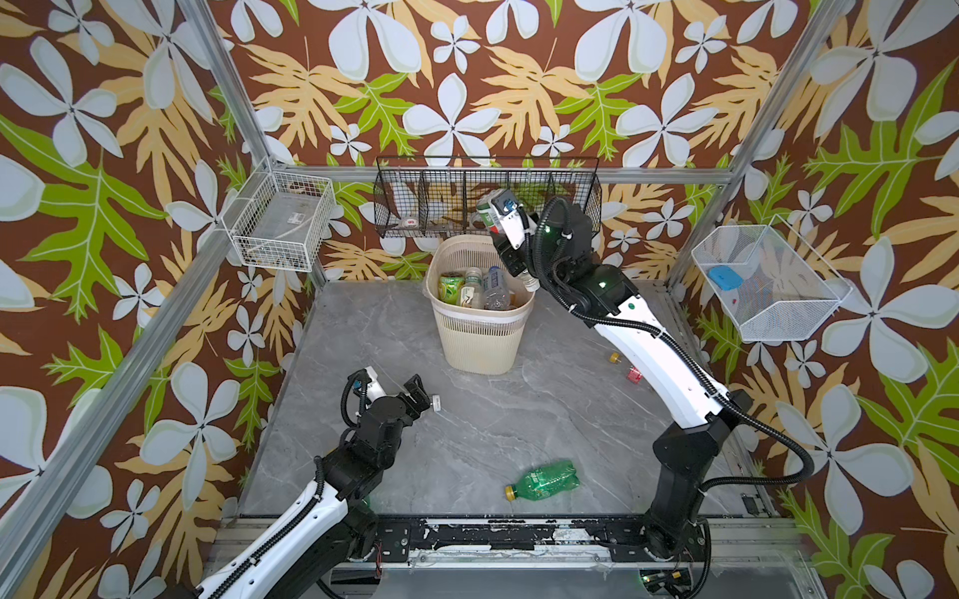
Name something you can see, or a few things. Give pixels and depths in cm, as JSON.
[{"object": "white mesh basket", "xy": [770, 285], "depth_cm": 83.4}, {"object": "white wire basket", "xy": [279, 219], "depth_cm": 87.0}, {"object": "blue object in basket", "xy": [723, 276], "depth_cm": 87.4}]
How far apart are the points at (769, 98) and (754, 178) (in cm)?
17.3
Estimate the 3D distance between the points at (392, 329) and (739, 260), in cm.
96.1
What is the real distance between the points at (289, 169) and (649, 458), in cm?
114.5
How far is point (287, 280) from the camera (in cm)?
106.1
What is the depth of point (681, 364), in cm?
47.4
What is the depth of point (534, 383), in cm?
99.6
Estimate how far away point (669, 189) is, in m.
1.00
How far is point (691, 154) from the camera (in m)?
0.92
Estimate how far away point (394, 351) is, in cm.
106.9
